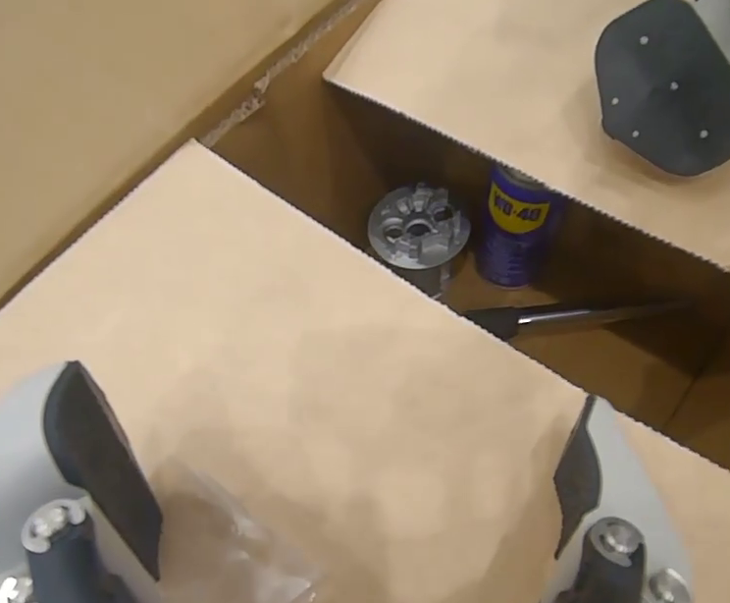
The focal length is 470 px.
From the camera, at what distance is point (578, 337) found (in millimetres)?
286

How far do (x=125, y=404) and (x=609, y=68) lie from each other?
191 millimetres

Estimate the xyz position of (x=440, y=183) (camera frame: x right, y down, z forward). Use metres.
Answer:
(0.042, -0.066, 0.281)

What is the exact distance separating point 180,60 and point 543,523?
0.206m

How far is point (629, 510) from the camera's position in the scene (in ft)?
0.278

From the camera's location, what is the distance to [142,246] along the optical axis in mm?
164

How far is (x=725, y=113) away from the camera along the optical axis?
0.154 m

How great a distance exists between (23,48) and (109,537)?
18.9 cm

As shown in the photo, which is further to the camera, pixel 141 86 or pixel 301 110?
pixel 301 110

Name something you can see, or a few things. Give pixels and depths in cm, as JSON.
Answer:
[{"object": "dark rod", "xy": [581, 315], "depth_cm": 28.1}, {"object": "blue spray can", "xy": [518, 227], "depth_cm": 25.2}]

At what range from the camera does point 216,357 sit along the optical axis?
0.472ft

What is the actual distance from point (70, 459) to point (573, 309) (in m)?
0.272

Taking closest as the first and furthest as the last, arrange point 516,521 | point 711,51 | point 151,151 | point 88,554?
point 88,554 < point 516,521 < point 711,51 < point 151,151

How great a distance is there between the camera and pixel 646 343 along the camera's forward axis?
0.913 ft

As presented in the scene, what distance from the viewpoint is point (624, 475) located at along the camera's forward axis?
0.093 meters

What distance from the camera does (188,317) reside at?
0.151 metres

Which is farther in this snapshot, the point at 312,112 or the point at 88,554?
the point at 312,112

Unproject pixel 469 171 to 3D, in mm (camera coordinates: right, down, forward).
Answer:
(55, -68, 265)
